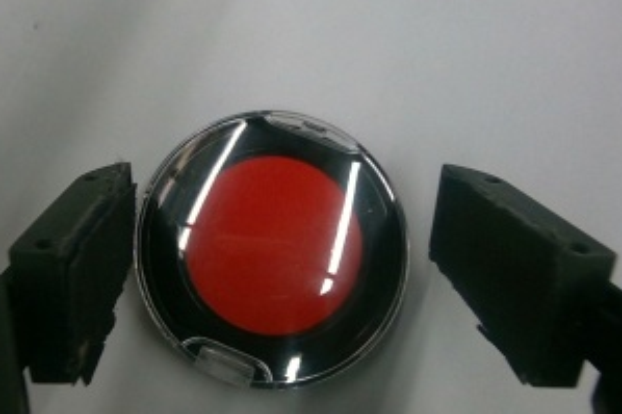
### Test: the small round red-centred disc width greater than 5.7 centimeters? (yes/no)
No.

### how far away is the small round red-centred disc from the camera in this shot
9.0 centimeters.

